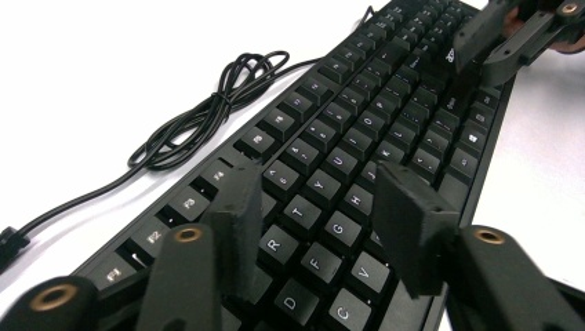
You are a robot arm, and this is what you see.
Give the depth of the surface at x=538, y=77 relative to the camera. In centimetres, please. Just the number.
27.6

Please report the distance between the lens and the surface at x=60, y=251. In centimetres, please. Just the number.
13.1

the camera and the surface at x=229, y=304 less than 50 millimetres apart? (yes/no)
No.

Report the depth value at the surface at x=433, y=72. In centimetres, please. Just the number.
22.3

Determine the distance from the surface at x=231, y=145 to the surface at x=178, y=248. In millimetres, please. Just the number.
97

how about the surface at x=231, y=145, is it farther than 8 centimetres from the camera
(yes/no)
Yes.

